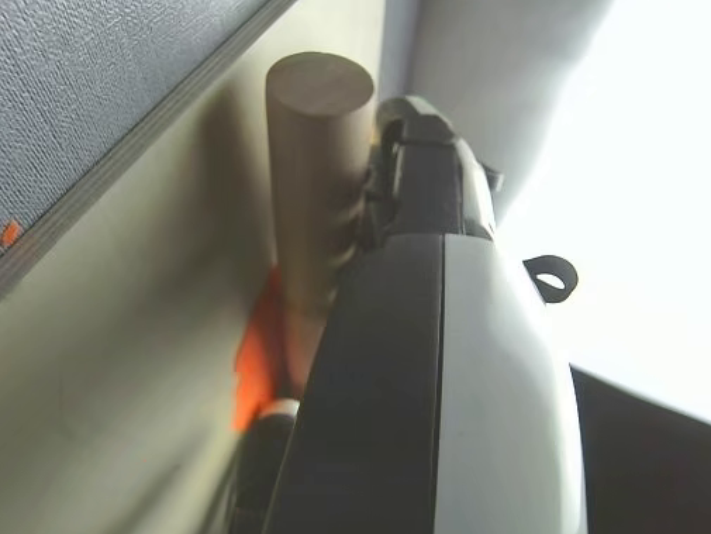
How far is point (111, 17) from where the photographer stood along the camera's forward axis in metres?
0.079

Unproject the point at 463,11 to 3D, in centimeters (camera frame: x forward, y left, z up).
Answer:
(26.9, -6.4, 15.1)

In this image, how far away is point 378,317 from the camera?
6.6cm

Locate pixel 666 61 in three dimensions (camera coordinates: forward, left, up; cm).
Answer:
(25.7, -18.0, 11.9)

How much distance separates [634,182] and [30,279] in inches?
14.33

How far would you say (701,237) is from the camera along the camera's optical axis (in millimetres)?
342

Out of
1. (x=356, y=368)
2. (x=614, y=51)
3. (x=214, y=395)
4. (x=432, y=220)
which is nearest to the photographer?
(x=356, y=368)

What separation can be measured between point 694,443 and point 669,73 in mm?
459

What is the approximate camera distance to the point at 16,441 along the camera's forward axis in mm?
84

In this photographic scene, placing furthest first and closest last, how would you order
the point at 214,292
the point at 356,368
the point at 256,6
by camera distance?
the point at 214,292
the point at 256,6
the point at 356,368

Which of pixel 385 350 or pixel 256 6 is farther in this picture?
pixel 256 6

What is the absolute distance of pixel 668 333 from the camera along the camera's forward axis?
0.436 metres

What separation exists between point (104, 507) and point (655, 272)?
16.71 inches

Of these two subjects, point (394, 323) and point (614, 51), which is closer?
point (394, 323)

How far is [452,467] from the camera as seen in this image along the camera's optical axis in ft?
0.174

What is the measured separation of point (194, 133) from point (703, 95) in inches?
11.92

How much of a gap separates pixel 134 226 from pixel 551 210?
13.58 inches

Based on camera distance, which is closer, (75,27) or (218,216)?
(75,27)

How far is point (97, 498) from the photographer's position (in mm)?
117

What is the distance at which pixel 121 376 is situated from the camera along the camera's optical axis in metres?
0.109

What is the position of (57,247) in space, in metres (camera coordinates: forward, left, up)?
(0.078, 0.051, 0.003)

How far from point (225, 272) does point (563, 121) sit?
0.856 feet

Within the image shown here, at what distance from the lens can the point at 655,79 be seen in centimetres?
26.7
